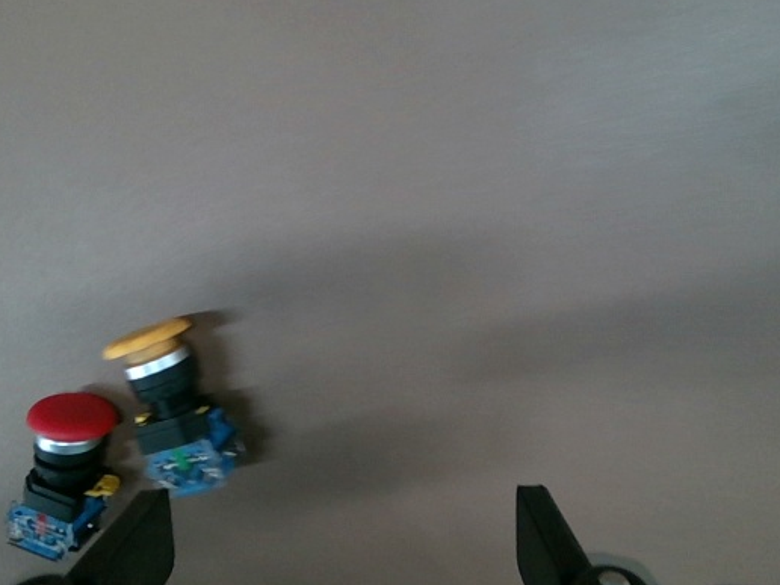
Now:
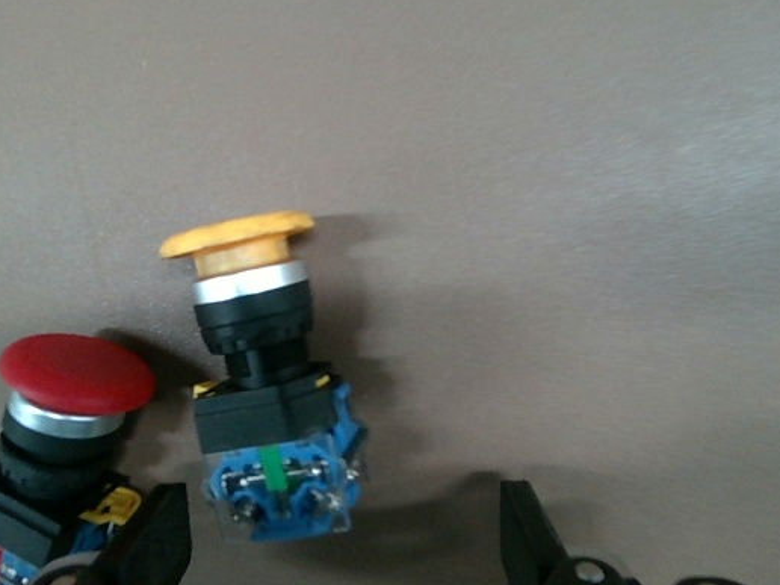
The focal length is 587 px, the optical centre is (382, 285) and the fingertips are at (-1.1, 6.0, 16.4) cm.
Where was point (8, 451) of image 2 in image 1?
[39, 464]
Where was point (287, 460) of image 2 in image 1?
[186, 454]
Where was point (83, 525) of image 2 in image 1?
[87, 498]
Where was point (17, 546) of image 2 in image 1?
[53, 513]
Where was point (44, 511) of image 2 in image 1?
[65, 493]
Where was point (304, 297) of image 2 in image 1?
[189, 366]
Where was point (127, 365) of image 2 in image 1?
[99, 408]
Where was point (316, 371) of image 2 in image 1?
[199, 405]
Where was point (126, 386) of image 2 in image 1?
[99, 421]
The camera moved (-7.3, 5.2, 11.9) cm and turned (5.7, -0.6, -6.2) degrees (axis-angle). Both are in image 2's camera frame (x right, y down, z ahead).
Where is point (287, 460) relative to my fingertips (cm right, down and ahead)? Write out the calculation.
Match in image 1: (186, 454)
Lens distortion: small
Corrected for the turn = (186, 454) rotated by (-5.7, 0.6, 6.2) degrees = (166, 496)
Disparity in x = 166 - 287 = -121 px
Pixels from centre = 166 - 382 = -216 px
Depth = (focal length * move right - pixels from centre * move ahead) / disparity = (587 * (-7.3) - (-216) * 11.9) / (-121) = (-4285.1 - (-2570.4)) / (-121) = -1714.7 / (-121) = 14.2 cm
Right of the camera = (x - centre x) * depth / focal length = (287 - 382) * 14.2 / 587 = -2.3 cm
Down from the camera = (y - centre y) * depth / focal length = (460 - 285) * 14.2 / 587 = 4.2 cm
From the fingertips = (right, down, depth) - fingertips = (-2.3, 4.2, 14.2) - (-1.1, 6.0, 16.4) = (-1.2, -1.8, -2.2) cm
Between the fingers? no
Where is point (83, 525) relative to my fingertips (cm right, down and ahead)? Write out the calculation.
Match in image 1: (87, 498)
Lens distortion: small, but the shift is too small to rely on once the turn is undone
Estimated depth ≈ 15.9 cm
Right of the camera = (x - centre x) * depth / focal length = (83 - 382) * 15.9 / 587 = -8.1 cm
Down from the camera = (y - centre y) * depth / focal length = (525 - 285) * 15.9 / 587 = 6.5 cm
From the fingertips = (right, down, depth) - fingertips = (-8.1, 6.5, 15.9) - (-1.1, 6.0, 16.4) = (-7.0, 0.5, -0.5) cm
Between the fingers? no
